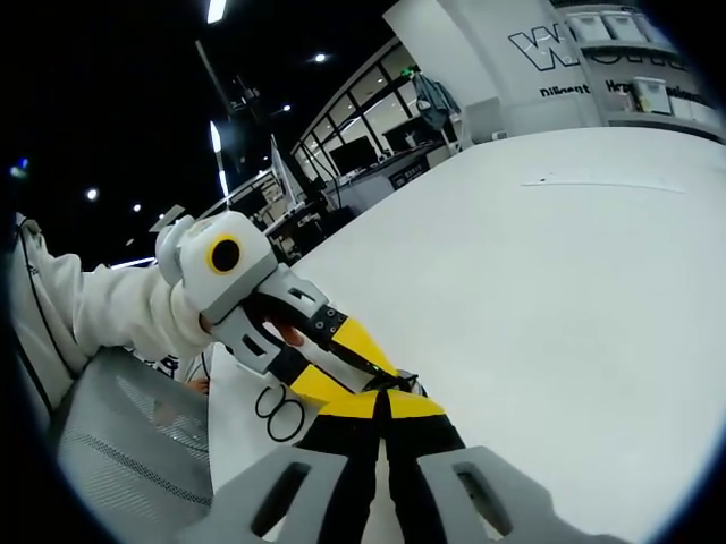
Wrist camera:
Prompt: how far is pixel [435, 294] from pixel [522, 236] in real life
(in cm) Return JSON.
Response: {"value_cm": 11.6}

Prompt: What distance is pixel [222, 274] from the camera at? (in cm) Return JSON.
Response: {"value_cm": 14.1}

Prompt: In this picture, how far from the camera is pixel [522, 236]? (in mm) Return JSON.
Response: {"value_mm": 218}

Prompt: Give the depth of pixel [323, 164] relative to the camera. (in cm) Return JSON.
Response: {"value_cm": 492.3}

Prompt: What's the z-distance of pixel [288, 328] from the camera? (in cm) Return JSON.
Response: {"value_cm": 20.4}

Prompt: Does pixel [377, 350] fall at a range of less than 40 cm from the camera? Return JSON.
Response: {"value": true}

